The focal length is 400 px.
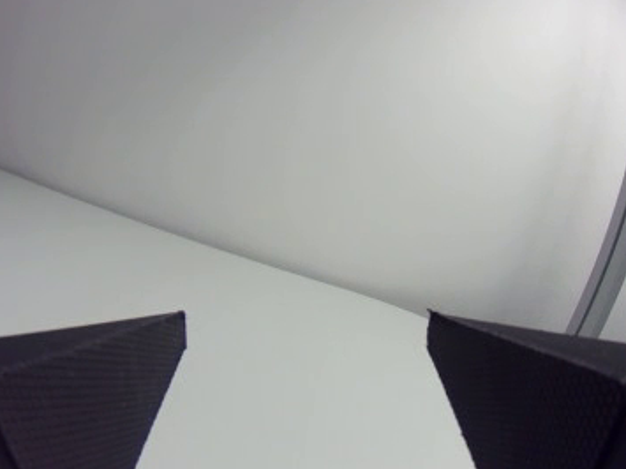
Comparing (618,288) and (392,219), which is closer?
(618,288)

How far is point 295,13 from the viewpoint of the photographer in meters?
0.695

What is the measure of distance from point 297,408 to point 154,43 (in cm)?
72.0

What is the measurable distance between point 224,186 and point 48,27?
1.925 ft

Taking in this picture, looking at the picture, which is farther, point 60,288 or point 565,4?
point 565,4

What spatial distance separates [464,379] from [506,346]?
0.070ft

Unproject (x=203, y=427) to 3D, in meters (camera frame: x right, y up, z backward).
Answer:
(-0.094, -0.167, -0.309)

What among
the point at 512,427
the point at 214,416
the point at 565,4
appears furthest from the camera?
the point at 565,4

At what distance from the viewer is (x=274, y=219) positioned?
31.16 inches

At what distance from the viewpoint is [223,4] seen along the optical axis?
2.262 ft

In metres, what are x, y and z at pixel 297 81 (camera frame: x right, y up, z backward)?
(-0.030, 0.291, -0.729)

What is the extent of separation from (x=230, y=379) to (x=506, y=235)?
663 mm

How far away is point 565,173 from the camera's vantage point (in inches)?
30.08

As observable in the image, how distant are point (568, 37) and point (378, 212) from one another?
607 millimetres

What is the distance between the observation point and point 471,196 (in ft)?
2.554

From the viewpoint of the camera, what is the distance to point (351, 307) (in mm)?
710

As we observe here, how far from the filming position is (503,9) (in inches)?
26.95

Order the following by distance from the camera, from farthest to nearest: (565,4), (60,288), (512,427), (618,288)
1. (565,4)
2. (618,288)
3. (60,288)
4. (512,427)

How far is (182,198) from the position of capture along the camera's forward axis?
0.782 m

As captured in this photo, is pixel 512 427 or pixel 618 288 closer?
pixel 512 427

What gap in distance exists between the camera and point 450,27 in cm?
69.8

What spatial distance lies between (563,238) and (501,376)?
0.901 meters

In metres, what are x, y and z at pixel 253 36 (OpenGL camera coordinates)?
(-0.117, 0.384, -0.706)
